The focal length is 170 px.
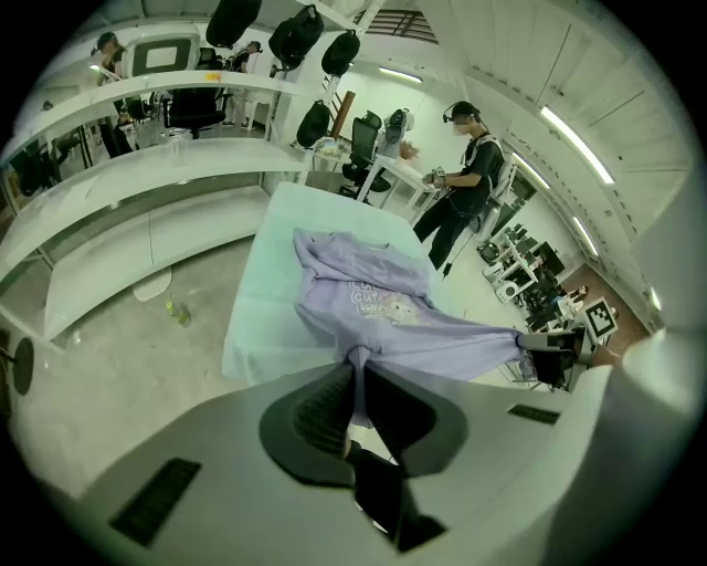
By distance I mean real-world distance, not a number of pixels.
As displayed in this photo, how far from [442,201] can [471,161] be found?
1.372 ft

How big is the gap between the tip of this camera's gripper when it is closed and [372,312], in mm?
256

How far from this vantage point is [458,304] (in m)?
1.822

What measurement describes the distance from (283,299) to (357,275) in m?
0.176

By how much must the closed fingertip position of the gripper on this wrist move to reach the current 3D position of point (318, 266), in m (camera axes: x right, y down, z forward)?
(-0.086, -0.087, 0.256)

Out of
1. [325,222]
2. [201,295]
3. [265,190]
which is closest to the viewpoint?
[325,222]

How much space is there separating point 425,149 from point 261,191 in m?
3.955

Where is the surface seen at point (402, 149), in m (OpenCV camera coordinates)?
(0.476, -1.290, 1.335)

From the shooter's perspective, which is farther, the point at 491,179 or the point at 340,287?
the point at 491,179

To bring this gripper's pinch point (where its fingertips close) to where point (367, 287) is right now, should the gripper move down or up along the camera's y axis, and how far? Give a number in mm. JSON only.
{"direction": "up", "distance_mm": 39}

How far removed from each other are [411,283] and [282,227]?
1.280ft

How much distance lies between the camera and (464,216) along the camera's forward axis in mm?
1163

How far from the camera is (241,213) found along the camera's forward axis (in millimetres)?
1018

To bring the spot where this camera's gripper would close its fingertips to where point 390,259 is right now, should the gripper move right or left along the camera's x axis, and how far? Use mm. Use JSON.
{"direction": "right", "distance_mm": 97}

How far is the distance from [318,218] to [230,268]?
845mm

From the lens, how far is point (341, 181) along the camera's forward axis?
6.875ft

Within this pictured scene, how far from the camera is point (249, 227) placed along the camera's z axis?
979 millimetres

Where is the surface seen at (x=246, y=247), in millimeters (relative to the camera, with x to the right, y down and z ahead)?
(-793, -260, 1099)

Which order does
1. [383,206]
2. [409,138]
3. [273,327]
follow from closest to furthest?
[273,327] → [383,206] → [409,138]

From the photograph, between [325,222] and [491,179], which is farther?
[491,179]

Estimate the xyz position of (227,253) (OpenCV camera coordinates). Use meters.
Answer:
(-0.896, -0.201, 1.003)

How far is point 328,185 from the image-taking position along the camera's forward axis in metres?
1.979

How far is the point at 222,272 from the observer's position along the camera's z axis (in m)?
0.918

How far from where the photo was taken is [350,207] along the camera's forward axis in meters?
0.644

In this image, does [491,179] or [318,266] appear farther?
[491,179]

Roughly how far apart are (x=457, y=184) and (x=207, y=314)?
193.7 centimetres

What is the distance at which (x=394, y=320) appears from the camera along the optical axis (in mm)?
371
